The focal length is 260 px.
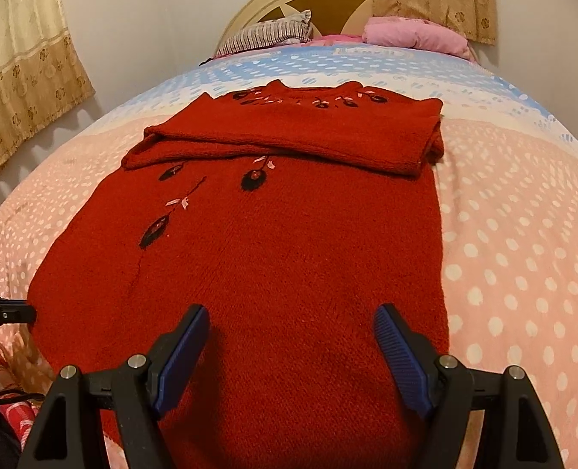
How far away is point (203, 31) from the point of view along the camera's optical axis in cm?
162.7

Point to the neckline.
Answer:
(300, 100)

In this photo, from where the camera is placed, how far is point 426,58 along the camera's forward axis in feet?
2.339

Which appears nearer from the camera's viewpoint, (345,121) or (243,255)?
(243,255)

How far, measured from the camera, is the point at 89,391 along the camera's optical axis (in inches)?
2.13

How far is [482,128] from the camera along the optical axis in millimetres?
263

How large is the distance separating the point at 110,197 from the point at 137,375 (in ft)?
0.803

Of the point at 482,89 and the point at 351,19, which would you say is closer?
the point at 482,89

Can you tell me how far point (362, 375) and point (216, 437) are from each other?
6.8cm

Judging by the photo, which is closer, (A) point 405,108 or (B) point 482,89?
(A) point 405,108

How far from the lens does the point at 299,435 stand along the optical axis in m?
0.083

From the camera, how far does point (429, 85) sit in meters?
0.404

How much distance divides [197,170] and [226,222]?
92 mm

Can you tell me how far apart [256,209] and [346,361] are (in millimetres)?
114

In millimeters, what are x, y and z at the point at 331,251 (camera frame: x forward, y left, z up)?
(141, -23, -9)

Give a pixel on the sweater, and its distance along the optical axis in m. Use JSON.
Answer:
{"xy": [288, 243], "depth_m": 0.152}

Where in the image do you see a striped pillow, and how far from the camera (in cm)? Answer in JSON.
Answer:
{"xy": [271, 33], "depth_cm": 129.1}

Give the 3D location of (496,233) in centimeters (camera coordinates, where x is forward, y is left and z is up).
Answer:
(13.4, -13.6, 0.1)

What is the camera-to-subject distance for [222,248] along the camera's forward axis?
0.157m

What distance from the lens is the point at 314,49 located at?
3.006 feet

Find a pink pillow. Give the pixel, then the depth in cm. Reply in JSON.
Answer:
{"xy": [416, 35], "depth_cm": 87.3}
